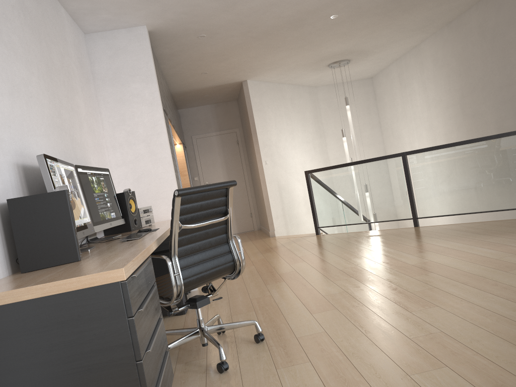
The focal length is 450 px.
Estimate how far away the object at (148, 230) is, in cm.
323.2
